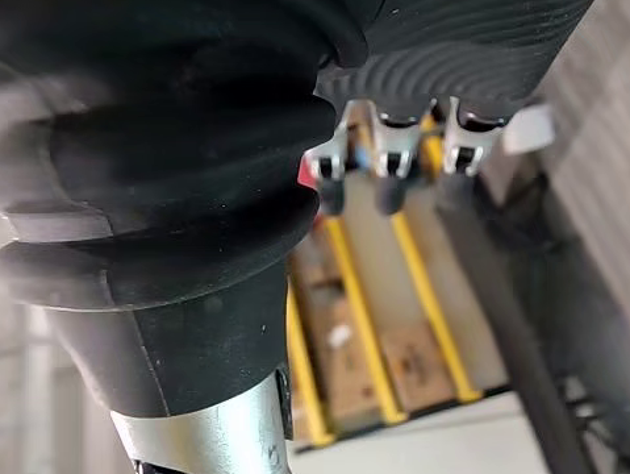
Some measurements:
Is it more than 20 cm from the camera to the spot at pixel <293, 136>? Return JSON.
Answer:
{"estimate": false}
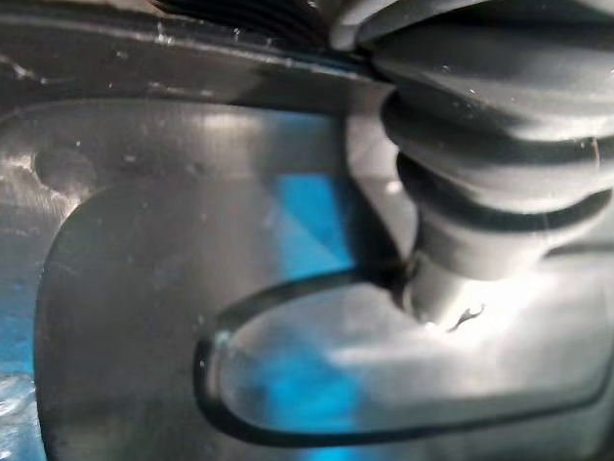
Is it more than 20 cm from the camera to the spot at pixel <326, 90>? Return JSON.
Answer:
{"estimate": false}
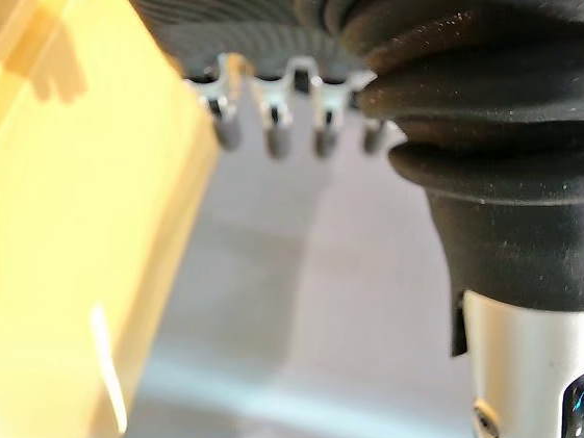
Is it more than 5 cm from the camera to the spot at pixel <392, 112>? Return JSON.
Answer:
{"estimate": true}
